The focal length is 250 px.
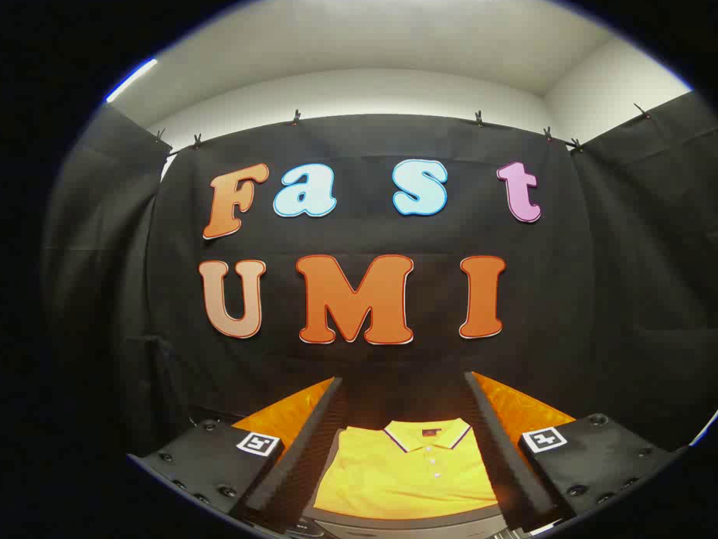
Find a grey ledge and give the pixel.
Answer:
[406, 523]

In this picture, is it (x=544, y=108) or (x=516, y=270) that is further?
(x=544, y=108)

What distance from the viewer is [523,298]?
2.366 feet

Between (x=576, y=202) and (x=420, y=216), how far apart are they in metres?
0.777

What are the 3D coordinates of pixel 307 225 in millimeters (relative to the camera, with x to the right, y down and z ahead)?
(-177, -167, 811)

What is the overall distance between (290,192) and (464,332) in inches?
31.96

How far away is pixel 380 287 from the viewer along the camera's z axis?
760mm

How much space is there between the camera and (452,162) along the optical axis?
816 mm

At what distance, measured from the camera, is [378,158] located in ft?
2.745

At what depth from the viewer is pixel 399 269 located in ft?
2.502

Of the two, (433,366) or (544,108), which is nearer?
(433,366)

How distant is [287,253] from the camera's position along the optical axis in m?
0.802

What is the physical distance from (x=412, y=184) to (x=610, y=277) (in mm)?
948

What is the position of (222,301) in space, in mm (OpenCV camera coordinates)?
(-502, 126, 801)

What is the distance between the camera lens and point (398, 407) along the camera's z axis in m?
0.710

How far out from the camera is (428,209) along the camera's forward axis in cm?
79.0

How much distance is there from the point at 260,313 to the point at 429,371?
1.961 feet
